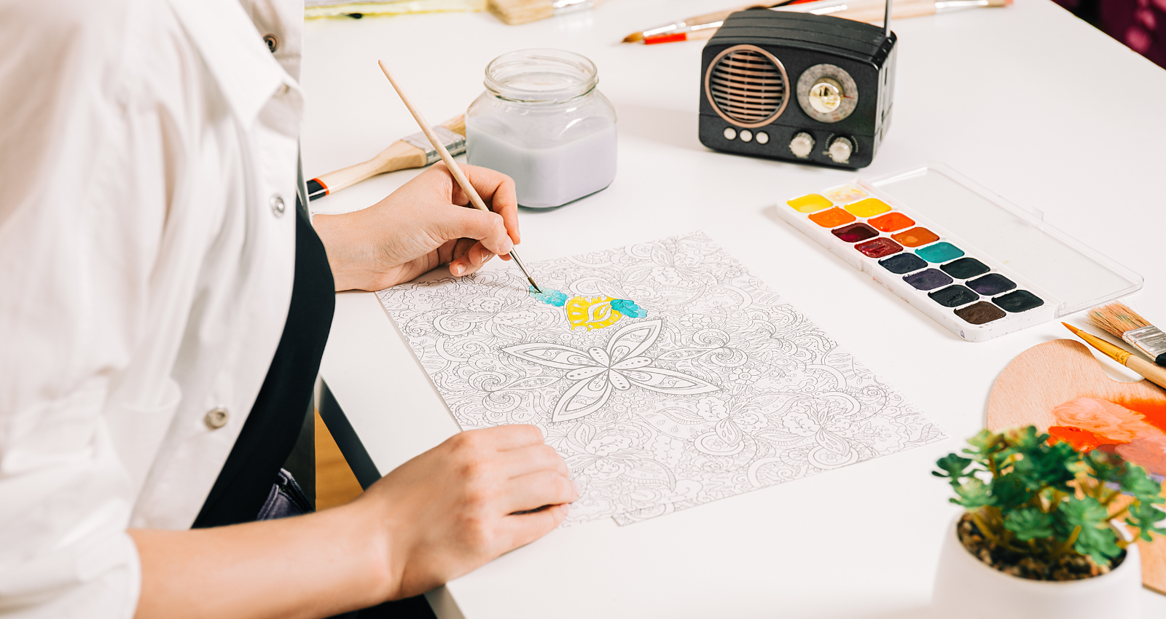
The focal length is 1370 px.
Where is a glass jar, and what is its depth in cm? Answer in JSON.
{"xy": [544, 126], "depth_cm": 82.9}
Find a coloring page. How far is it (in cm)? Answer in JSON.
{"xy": [653, 376], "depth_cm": 70.9}
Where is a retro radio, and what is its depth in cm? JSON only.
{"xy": [798, 89], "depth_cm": 87.1}
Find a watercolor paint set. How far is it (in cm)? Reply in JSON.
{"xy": [960, 250], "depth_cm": 78.0}
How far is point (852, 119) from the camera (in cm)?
86.4
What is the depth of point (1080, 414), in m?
0.670
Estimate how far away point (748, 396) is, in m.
0.694
